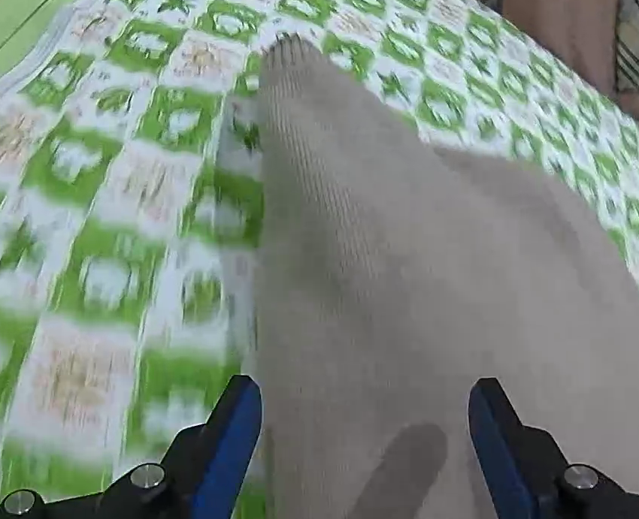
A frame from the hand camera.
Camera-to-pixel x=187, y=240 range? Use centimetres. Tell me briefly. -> About 20.9 cm.
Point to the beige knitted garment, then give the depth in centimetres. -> x=412, y=288, 16.4 cm
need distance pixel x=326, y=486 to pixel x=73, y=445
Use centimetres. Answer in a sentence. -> I get 9.2 cm.
